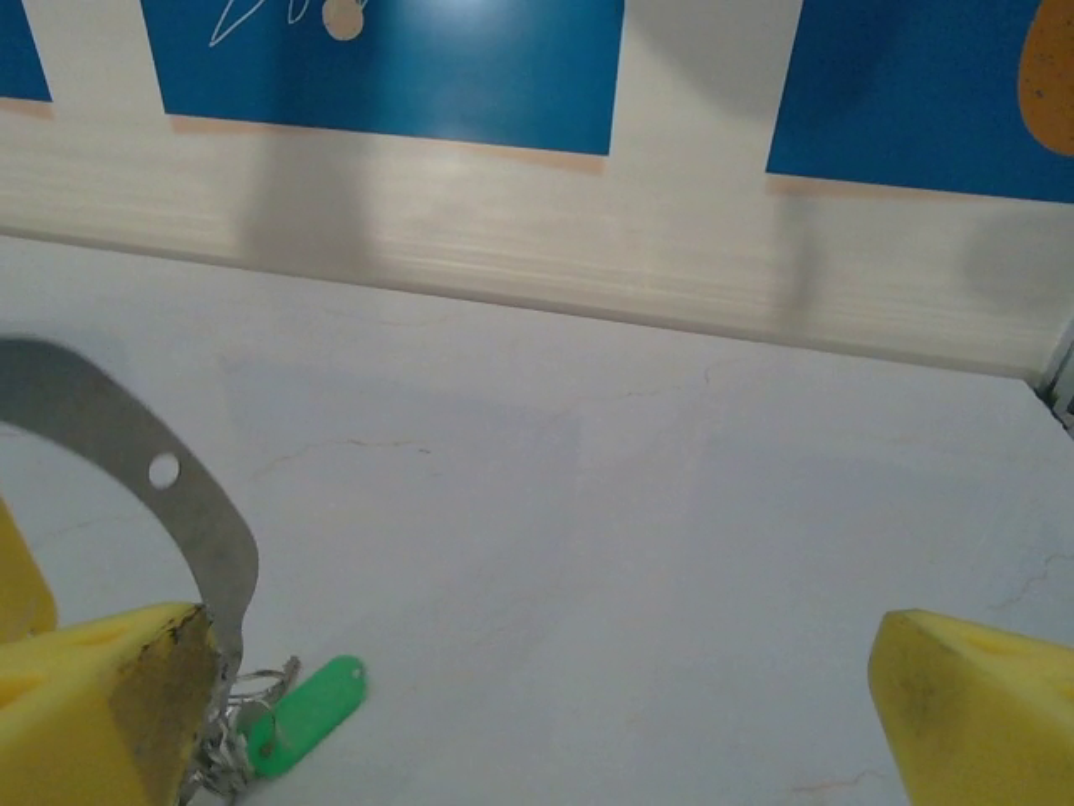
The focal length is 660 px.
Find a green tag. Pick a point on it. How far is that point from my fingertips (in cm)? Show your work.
Where the fingertips would meet: pixel (543, 639), depth ~ 9.4 cm
Green tag: pixel (307, 714), depth ~ 23.8 cm
Ahead = object depth - fingertip depth = 23.8 - 9.4 = 14.4 cm
Right of the fingertips ~ -8.3 cm
Down from the fingertips ~ 7.9 cm
Total distance = sqrt(ahead**2 + right**2 + down**2) = sqrt(14.4**2 + (-8.3)**2 + 7.9**2) = 18.4 cm
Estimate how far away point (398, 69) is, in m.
0.542
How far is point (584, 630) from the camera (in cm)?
28.5
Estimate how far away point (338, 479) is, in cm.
36.3
